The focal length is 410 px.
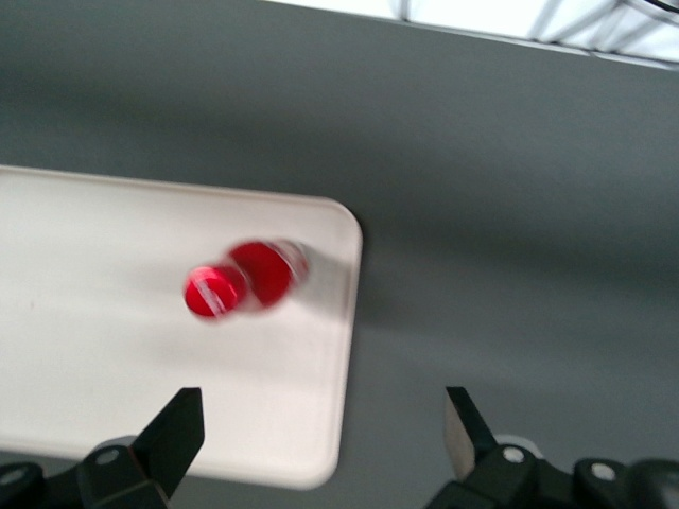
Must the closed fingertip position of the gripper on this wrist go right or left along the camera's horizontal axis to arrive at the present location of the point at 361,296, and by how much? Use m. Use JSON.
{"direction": "right", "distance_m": 0.025}

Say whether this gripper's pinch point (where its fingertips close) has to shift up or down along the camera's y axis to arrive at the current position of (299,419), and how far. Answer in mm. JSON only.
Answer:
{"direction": "down", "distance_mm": 102}

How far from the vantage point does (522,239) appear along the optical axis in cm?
37.4

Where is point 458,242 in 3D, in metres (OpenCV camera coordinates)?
(0.105, -0.012, 0.376)

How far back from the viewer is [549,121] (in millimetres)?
369

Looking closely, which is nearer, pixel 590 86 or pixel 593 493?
pixel 593 493

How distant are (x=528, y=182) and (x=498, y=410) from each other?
0.214 m

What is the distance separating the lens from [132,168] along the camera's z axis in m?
0.380

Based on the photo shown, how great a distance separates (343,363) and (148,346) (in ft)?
0.610

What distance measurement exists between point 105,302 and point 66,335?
0.051 meters

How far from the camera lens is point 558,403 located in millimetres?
379

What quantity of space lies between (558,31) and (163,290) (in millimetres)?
432

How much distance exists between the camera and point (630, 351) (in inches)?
14.77

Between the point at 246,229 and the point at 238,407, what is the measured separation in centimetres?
16.9

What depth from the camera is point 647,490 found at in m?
0.083

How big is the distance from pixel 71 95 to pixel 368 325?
351 millimetres

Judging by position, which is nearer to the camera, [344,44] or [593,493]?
[593,493]

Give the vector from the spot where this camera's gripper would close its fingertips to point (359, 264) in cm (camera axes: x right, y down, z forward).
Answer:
(2.3, -4.5, 22.3)

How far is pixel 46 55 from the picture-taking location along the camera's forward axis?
14.90 inches

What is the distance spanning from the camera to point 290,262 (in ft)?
0.952

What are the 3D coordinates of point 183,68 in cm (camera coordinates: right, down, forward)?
(-14.9, -17.3, 37.6)

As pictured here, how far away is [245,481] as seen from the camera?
0.390 m

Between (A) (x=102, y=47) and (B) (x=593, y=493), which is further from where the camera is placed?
(A) (x=102, y=47)

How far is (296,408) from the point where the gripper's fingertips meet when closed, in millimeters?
250

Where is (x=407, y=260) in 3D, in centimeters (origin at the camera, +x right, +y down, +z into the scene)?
(5.9, 0.5, 37.7)
